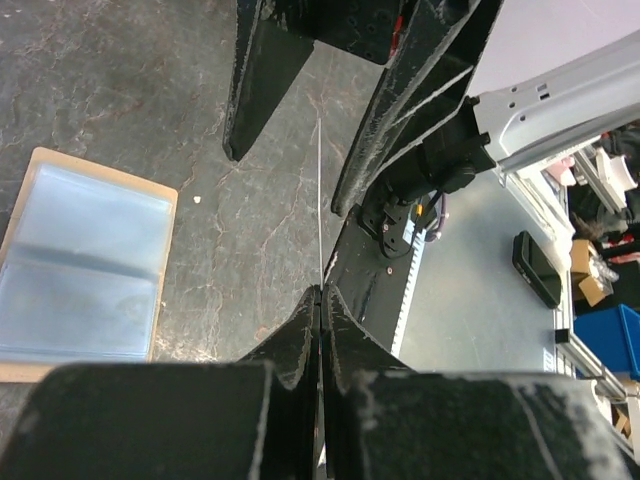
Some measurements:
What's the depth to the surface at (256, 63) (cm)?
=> The image puts the surface at (256, 63) at a depth of 14.9 centimetres.
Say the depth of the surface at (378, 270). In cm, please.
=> As far as I can tell, the surface at (378, 270) is 47.2 centimetres from the camera.
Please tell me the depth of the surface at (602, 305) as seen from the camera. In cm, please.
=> The surface at (602, 305) appears at a camera distance of 222.4 centimetres.
